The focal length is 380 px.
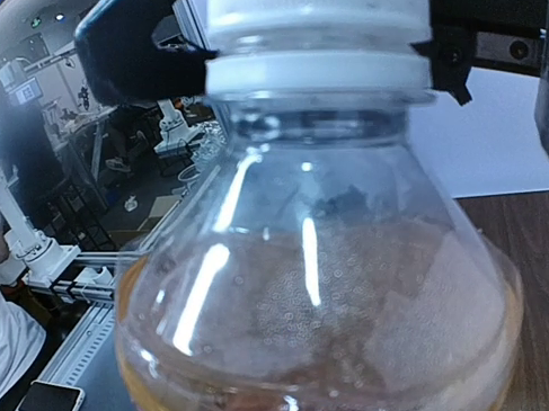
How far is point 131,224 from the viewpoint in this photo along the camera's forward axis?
2795 mm

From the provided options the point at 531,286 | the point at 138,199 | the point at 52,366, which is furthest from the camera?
the point at 138,199

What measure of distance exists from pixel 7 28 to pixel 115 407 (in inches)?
193.26

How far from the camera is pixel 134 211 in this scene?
301.0 centimetres

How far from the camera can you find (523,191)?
2.082 ft

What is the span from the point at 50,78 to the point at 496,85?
145.75 inches

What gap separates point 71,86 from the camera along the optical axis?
3258 millimetres

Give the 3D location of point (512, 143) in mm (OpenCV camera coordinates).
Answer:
(432, -116, 599)

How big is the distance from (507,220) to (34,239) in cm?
107.8

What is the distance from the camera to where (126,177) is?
3635mm

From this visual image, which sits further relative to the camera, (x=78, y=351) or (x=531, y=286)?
(x=78, y=351)

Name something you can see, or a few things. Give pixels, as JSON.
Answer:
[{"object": "bottle", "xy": [312, 328]}]

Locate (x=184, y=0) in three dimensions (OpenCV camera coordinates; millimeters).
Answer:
(-183, -400, 665)

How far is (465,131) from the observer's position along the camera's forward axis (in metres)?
0.627

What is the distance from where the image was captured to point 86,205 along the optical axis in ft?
10.674

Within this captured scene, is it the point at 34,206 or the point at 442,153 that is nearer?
the point at 442,153

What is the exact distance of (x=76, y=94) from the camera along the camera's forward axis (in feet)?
10.660

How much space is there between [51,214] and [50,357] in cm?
230.7
